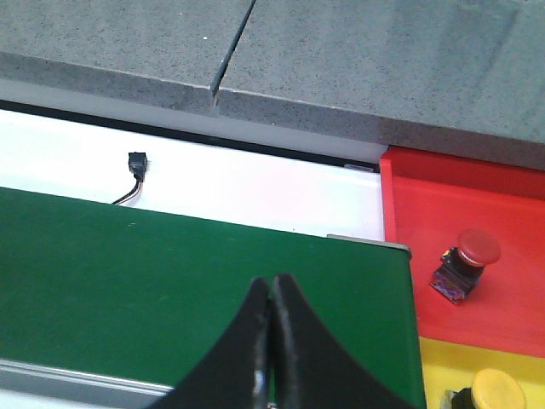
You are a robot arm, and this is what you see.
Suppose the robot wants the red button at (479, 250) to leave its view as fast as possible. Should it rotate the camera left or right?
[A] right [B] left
[B] left
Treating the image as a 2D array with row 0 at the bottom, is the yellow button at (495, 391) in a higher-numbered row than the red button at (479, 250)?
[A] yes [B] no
[B] no
